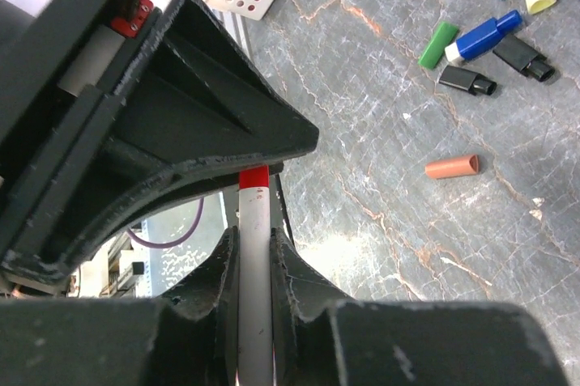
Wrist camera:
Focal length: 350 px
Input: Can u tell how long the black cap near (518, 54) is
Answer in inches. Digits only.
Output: 1.3
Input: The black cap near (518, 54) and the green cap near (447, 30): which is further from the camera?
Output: green cap
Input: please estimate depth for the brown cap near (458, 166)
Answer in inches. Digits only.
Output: 8.8
